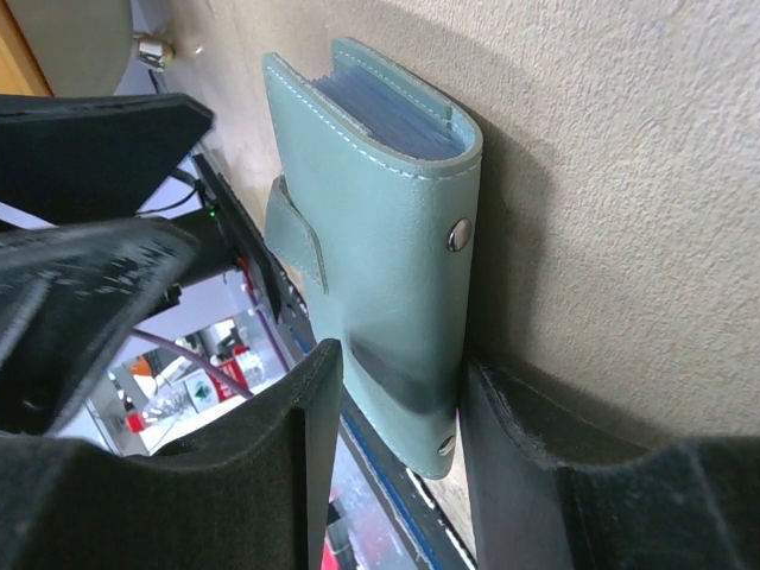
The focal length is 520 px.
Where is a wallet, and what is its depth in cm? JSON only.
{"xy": [379, 143], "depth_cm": 10.2}
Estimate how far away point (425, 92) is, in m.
0.108
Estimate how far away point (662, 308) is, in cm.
8.1
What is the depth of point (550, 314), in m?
0.108
